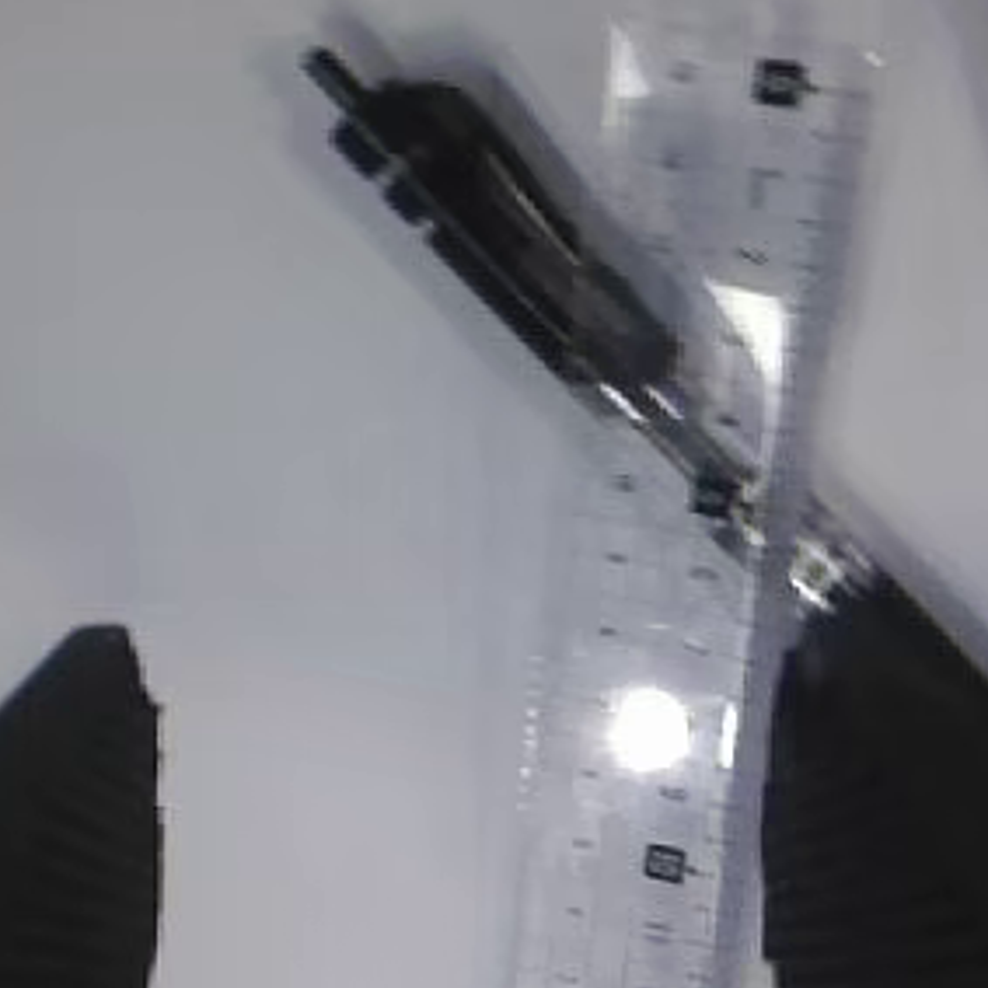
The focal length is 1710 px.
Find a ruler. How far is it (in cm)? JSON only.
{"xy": [727, 165], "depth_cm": 19.0}
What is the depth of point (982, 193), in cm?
20.0
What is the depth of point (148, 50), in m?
0.22
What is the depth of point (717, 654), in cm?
20.9
